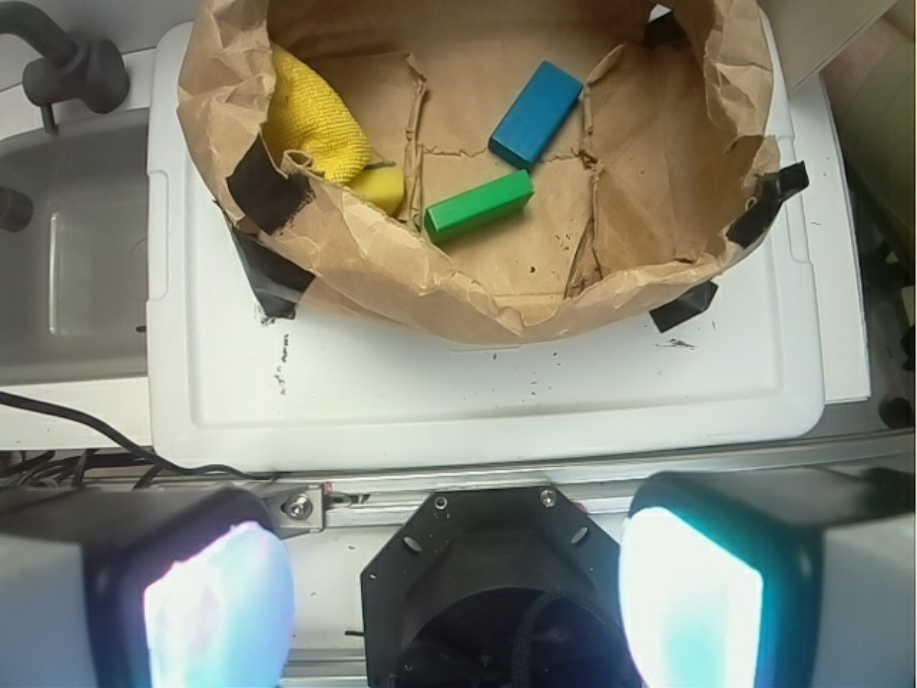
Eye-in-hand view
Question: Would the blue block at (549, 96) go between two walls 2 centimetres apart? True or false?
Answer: False

